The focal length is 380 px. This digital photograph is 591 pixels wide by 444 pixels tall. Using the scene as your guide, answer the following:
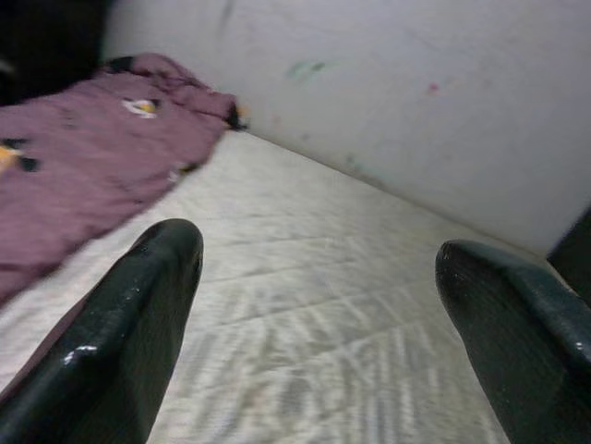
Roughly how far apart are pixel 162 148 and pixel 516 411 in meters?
0.969

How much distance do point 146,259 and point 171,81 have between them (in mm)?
1306

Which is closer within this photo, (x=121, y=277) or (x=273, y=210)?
(x=121, y=277)

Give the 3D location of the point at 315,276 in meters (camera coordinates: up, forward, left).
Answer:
(-0.115, 0.774, -0.037)

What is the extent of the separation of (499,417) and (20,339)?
54.5 cm

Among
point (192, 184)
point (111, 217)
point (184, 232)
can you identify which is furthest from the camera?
point (192, 184)

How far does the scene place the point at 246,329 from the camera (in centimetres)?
59.0

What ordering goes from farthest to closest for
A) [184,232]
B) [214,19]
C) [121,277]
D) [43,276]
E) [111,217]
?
1. [214,19]
2. [111,217]
3. [43,276]
4. [184,232]
5. [121,277]

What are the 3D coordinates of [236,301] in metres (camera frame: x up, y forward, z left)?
(-0.137, 0.635, 0.102)

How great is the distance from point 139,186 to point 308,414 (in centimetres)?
55.3

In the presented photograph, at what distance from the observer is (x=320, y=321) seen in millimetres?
670

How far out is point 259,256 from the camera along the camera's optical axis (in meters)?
0.759

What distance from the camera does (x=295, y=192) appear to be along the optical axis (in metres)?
1.072

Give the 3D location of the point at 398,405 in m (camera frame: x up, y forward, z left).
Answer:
(-0.286, 0.575, -0.156)

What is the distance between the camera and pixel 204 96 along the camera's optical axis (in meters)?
1.243

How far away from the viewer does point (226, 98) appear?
1238 millimetres

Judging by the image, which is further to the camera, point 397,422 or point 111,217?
point 111,217

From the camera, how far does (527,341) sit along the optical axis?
0.065 m

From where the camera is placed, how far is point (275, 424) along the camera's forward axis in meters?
0.479

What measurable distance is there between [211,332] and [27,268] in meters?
0.264

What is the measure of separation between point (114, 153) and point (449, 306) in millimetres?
887

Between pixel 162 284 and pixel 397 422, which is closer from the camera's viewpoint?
pixel 162 284

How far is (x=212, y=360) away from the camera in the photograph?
523mm
